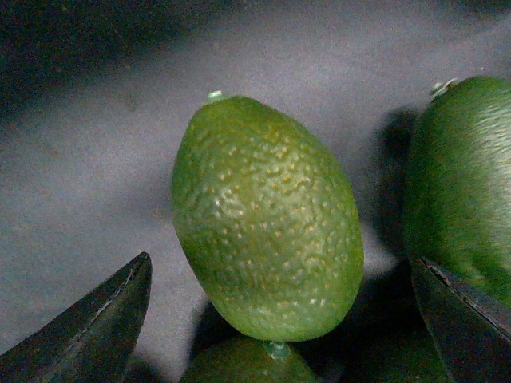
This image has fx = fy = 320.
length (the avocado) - 9.1 centimeters
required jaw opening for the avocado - 5.1 centimeters
